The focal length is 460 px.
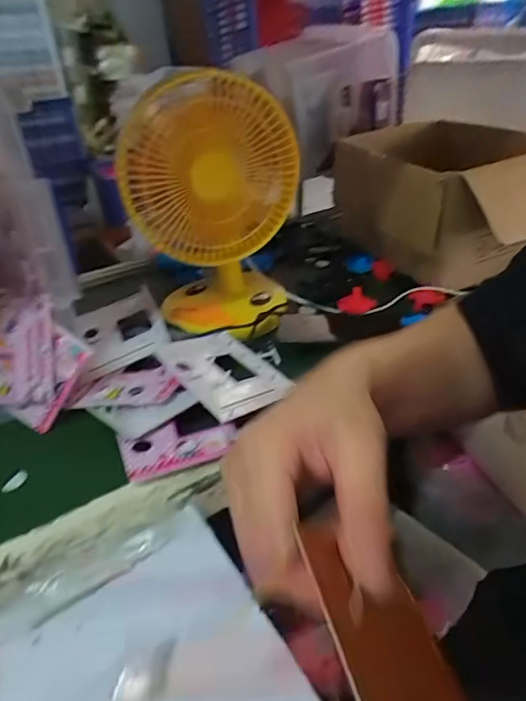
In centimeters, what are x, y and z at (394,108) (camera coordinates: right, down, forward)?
(36.2, -66.4, 125.9)

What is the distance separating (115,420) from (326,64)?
1240 mm

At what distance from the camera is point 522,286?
0.359 m

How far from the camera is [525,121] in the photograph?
1430 millimetres

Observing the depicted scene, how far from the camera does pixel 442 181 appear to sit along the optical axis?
0.593m

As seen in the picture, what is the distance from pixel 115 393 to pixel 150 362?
76 mm

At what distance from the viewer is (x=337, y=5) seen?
2.323 metres

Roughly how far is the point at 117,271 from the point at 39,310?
40.0cm

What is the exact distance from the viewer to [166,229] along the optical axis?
560 mm

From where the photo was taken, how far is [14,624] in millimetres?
339

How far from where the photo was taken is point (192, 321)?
0.659 metres

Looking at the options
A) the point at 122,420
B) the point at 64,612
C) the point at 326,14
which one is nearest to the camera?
the point at 64,612

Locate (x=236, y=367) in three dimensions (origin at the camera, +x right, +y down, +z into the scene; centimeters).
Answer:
(-3.2, 2.0, 56.0)

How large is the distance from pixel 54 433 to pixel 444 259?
0.578 metres

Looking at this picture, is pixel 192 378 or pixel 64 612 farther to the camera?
pixel 192 378

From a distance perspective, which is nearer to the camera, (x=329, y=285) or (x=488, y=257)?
(x=488, y=257)

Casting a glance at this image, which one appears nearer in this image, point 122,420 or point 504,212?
point 122,420

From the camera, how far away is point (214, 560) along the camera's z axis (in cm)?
37.9

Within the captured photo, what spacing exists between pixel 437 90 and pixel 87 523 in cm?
133.7

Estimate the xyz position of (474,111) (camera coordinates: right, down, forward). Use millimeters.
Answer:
(622, -703, 1350)

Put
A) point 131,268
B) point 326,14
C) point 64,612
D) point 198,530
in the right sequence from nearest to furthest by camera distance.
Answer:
1. point 64,612
2. point 198,530
3. point 131,268
4. point 326,14

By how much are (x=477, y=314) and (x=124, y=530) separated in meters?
0.346

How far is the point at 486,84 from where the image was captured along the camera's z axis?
1.298 meters
